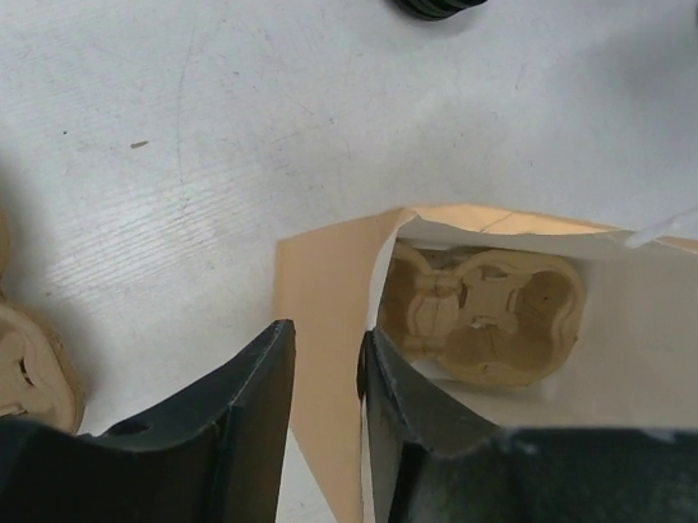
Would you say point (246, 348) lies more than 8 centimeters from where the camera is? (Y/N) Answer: Y
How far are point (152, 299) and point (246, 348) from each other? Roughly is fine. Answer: Approximately 28 centimeters
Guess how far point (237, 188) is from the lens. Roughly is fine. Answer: Approximately 39 centimeters
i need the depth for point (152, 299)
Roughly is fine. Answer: Approximately 37 centimeters
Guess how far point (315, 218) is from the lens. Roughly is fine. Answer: Approximately 40 centimeters
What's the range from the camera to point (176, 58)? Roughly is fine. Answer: Approximately 38 centimeters
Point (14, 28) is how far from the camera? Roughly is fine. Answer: Approximately 35 centimeters
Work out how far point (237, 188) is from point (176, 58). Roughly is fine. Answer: Approximately 11 centimeters
